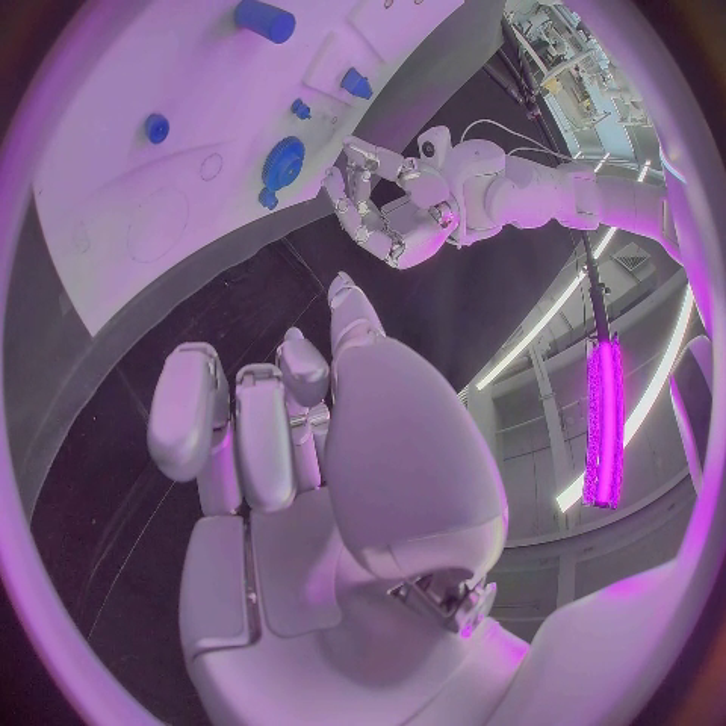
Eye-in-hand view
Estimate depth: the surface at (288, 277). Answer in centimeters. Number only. 80.3
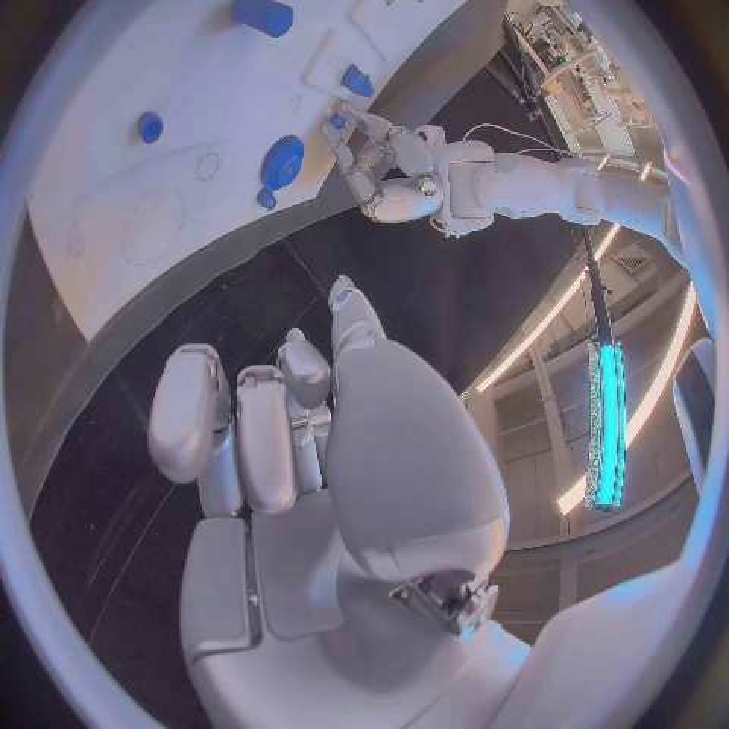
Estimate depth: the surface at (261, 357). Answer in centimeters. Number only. 72.6
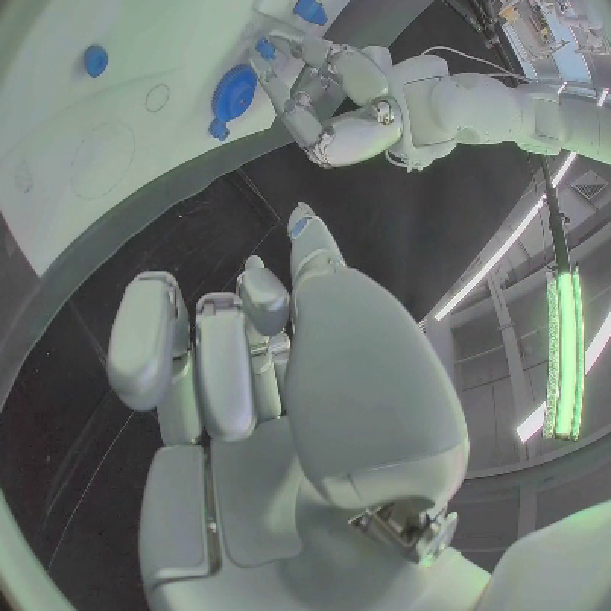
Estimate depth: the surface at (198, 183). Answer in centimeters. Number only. 28.8
